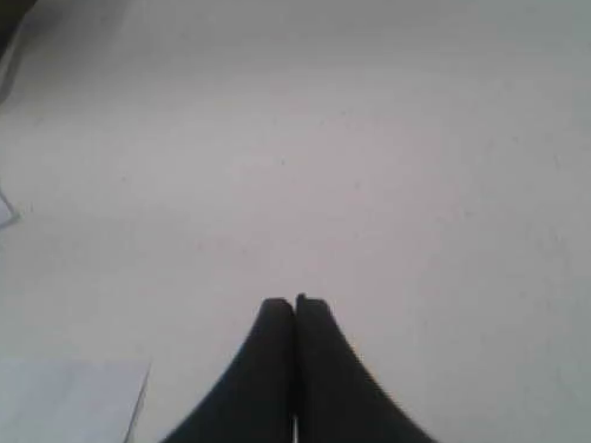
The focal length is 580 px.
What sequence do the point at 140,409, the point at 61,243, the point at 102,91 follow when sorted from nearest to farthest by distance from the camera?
the point at 140,409, the point at 61,243, the point at 102,91

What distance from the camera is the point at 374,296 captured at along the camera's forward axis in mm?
308

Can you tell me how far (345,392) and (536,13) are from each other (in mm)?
554

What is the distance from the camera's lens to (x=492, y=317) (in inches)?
11.59

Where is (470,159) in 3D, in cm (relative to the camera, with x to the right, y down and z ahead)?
(11.7, -4.2, 39.0)

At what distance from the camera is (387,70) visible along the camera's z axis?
0.484 meters

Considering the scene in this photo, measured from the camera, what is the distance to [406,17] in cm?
55.6

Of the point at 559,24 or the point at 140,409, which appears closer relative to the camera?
the point at 140,409

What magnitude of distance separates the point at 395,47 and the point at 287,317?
451 mm

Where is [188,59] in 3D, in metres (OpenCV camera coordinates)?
(-0.098, -0.148, 0.521)

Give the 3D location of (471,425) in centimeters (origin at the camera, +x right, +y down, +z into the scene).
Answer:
(7.4, 8.6, 25.4)

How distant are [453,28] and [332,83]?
0.142 meters

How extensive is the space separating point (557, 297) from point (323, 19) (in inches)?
14.59

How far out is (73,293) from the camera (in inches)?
12.65

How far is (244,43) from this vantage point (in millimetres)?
538

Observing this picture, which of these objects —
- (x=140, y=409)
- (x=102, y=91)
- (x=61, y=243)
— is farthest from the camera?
(x=102, y=91)

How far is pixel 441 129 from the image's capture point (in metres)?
0.418

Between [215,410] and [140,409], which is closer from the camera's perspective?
[215,410]

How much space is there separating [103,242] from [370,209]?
6.46 inches

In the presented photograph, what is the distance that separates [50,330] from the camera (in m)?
0.304

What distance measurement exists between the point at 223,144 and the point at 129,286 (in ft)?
0.460

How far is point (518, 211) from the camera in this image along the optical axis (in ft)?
1.150

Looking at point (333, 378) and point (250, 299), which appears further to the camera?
point (250, 299)
